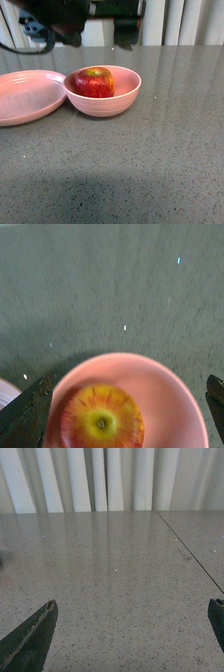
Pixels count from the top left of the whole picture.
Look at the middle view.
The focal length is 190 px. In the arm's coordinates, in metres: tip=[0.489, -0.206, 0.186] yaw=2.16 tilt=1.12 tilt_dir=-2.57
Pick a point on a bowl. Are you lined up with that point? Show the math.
Bowl: pixel (170, 397)
Spot straight below the gripper: (116, 404)
Offset right in the picture ≈ 0.052 m
Offset up in the picture ≈ 0.012 m
Picture right, in the arm's axes = (cos(yaw), sin(yaw)) = (cos(2.16), sin(2.16)) = (-0.556, 0.831)
Picture up, in the arm's axes = (-sin(yaw), cos(yaw)) = (-0.831, -0.556)
Move = offset right × picture right + offset up × picture up = 0.052 × (-0.556, 0.831) + 0.012 × (-0.831, -0.556) = (-0.039, 0.037) m
Goal = tip + move = (0.489, -0.206) + (-0.039, 0.037) = (0.450, -0.169) m
Distance to move = √((-0.039)² + 0.037²) = 0.054 m
Lined up (within 0.02 m)? 0.054 ≥ 0.02, so no
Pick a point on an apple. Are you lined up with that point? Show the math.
Apple: pixel (102, 422)
Spot straight below the gripper: (116, 404)
Offset right in the picture ≈ -0.011 m
Offset up in the picture ≈ -0.013 m
Picture right, in the arm's axes = (cos(yaw), sin(yaw)) = (cos(2.16), sin(2.16)) = (-0.556, 0.831)
Picture up, in the arm's axes = (-sin(yaw), cos(yaw)) = (-0.831, -0.556)
Move = offset right × picture right + offset up × picture up = -0.011 × (-0.556, 0.831) + (-0.013) × (-0.831, -0.556) = (0.017, -0.002) m
Goal = tip + move = (0.489, -0.206) + (0.017, -0.002) = (0.506, -0.208) m
Distance to move = √(0.017² + (-0.002)²) = 0.017 m
Lined up (within 0.02 m)? 0.017 < 0.02, so yes
